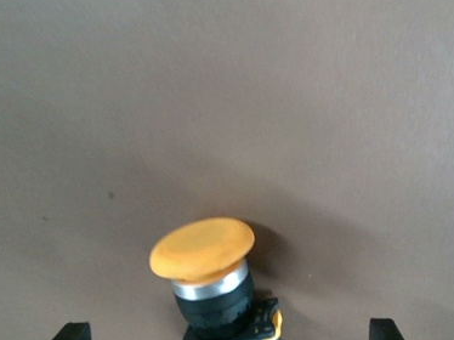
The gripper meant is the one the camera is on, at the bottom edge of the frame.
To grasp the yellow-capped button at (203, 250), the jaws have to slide left.
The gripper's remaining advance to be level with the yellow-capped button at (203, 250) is 0.7 cm.
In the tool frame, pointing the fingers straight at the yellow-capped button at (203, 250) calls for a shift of 1.1 cm to the left and 2.7 cm up.
